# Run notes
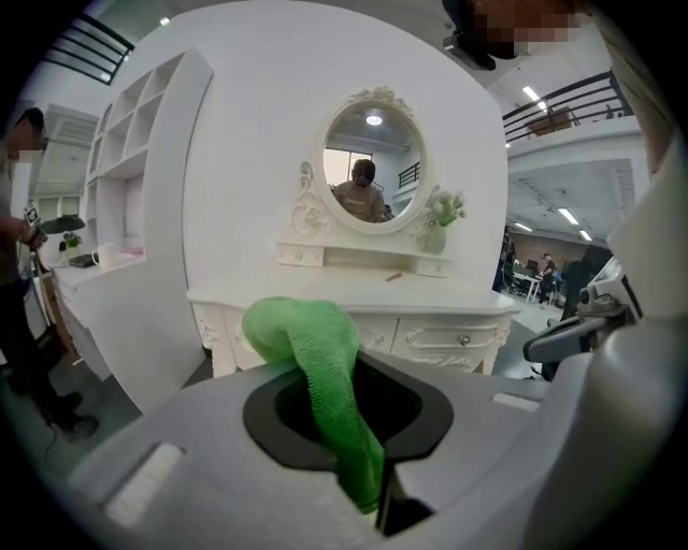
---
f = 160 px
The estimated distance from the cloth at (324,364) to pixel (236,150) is 95.5cm.
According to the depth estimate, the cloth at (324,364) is 7.4cm from the camera.
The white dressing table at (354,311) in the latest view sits 32.6cm from the camera.
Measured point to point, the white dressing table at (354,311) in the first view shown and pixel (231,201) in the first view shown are 75.8cm apart.
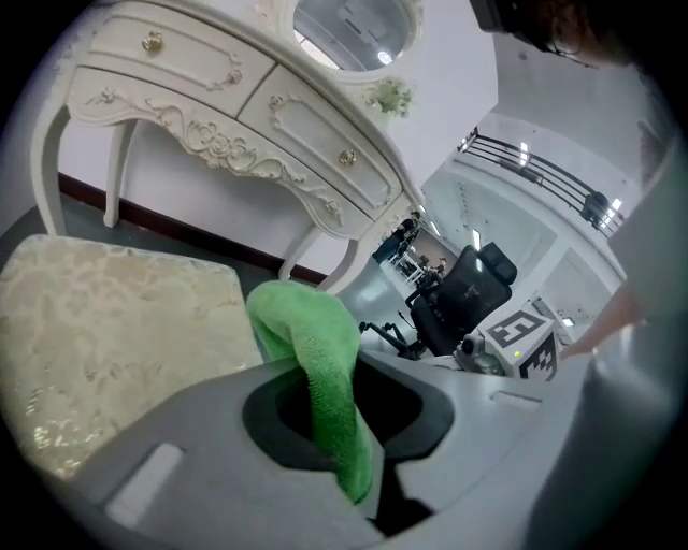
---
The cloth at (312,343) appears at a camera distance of 7.8cm.
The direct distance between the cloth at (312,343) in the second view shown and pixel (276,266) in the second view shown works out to 94.3cm.
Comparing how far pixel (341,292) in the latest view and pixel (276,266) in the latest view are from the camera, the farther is pixel (341,292) in the latest view.
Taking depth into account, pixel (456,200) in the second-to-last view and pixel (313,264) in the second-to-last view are 66.9cm apart.
